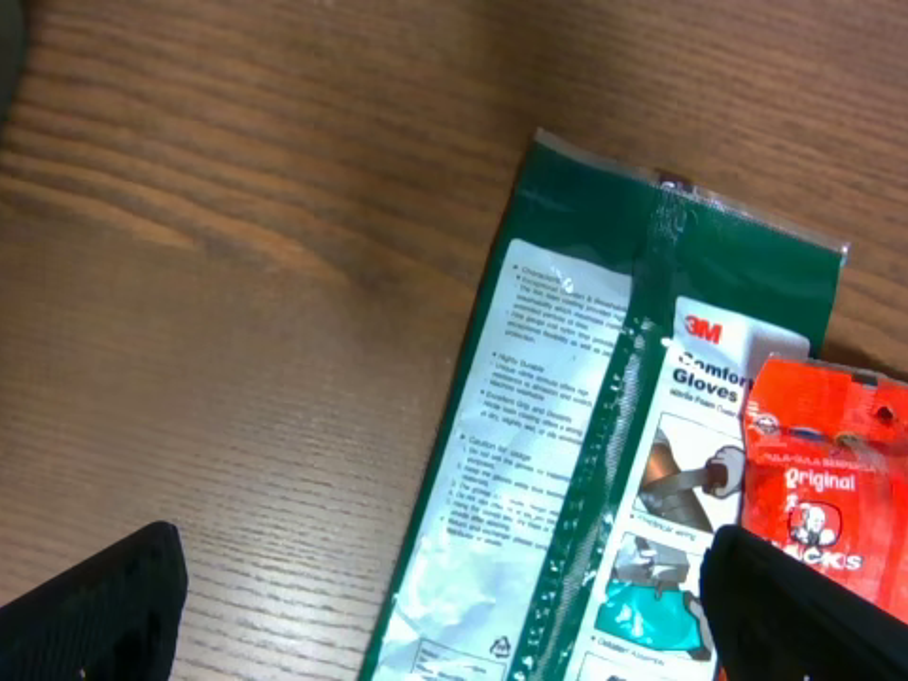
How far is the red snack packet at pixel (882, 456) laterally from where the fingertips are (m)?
Right by 0.168 m
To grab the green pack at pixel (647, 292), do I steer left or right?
Right
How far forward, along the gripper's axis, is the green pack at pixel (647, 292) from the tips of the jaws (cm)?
15.7 cm
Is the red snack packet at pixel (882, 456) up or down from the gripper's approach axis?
Down
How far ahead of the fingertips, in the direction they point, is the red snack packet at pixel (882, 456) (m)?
0.115 m
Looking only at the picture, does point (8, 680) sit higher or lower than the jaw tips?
Lower
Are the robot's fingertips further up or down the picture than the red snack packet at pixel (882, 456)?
Down
